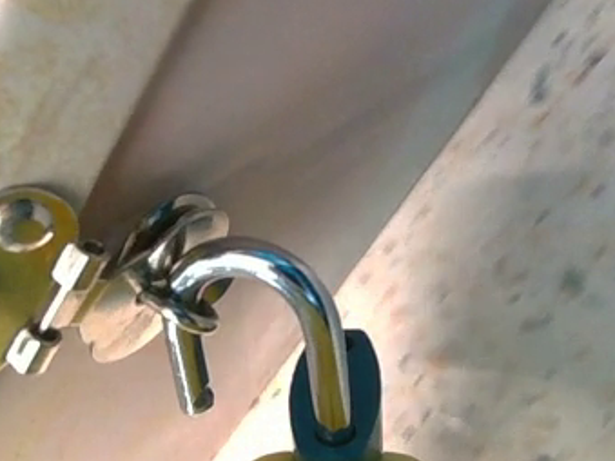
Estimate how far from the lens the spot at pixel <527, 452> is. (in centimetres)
about 11.3 cm
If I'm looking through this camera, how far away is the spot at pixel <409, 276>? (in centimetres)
about 12.5 cm
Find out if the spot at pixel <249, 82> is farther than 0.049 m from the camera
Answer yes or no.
yes
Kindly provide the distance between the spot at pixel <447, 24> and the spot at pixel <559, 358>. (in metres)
about 0.055 m
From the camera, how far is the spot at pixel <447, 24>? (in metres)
about 0.094 m
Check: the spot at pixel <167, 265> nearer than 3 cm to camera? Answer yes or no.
no
